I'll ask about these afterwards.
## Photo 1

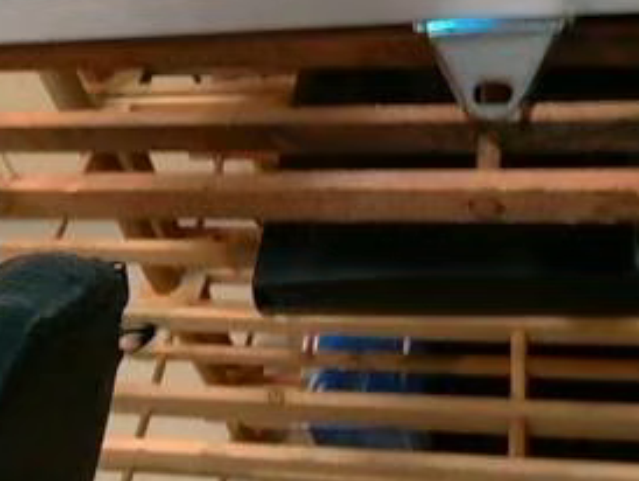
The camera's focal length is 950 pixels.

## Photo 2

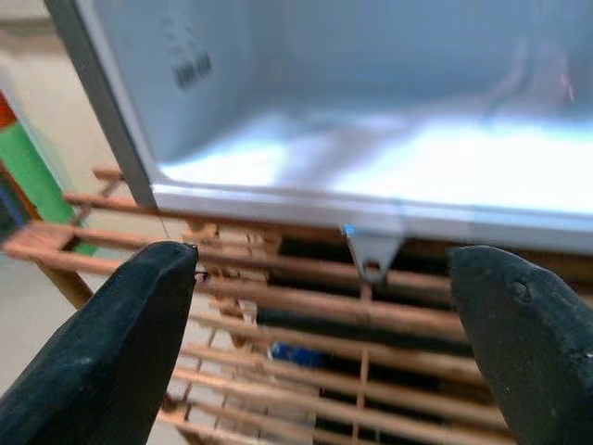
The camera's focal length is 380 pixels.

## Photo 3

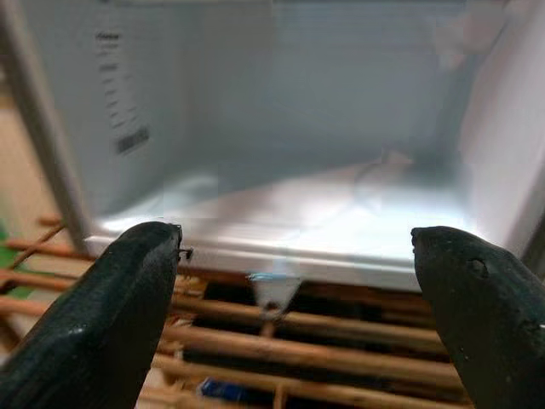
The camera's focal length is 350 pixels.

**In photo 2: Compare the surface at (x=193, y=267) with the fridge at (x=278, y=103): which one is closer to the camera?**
the surface at (x=193, y=267)

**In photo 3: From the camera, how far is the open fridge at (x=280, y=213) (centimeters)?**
around 34.1 cm

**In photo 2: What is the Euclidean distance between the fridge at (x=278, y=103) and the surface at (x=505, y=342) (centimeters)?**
around 32.4 cm

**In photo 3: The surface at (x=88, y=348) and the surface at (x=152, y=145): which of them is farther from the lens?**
the surface at (x=152, y=145)

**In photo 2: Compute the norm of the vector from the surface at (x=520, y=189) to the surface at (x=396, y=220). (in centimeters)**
around 8.0 cm

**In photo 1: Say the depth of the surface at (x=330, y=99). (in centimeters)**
around 33.4 cm

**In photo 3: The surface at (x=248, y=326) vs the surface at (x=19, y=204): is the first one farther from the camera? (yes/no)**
no

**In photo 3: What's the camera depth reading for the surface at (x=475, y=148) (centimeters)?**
around 29.2 cm

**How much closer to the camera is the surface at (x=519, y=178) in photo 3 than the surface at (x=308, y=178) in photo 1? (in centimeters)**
5.9 cm

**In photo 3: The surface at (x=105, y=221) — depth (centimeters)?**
around 34.0 cm

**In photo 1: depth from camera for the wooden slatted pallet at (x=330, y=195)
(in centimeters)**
around 28.1 cm

